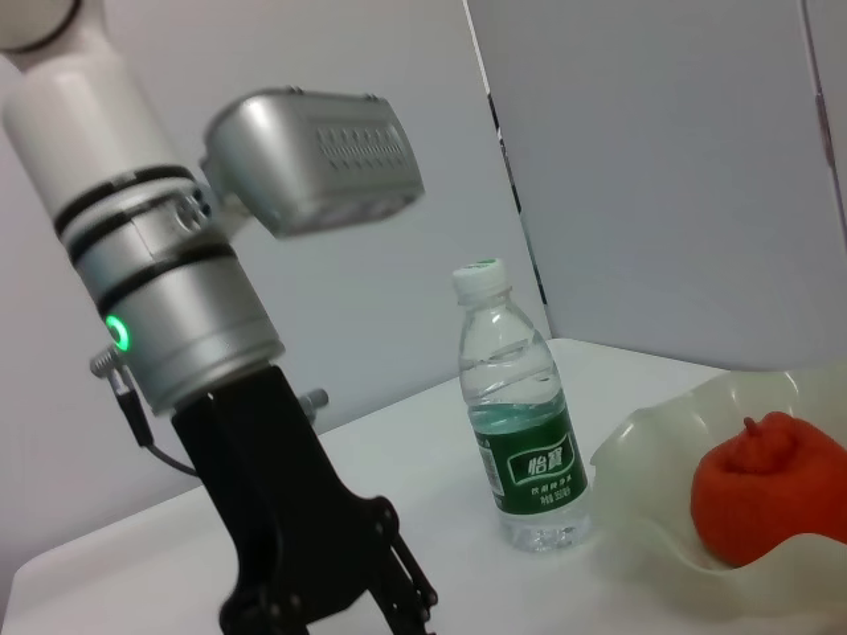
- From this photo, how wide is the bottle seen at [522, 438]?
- 5.9 cm
